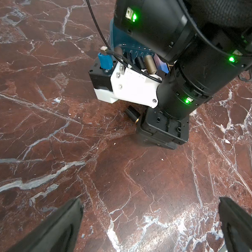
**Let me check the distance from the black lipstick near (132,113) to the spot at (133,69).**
Just about 10.6 cm.

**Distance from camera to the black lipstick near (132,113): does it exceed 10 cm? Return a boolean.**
True

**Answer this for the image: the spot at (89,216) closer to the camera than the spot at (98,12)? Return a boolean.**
True

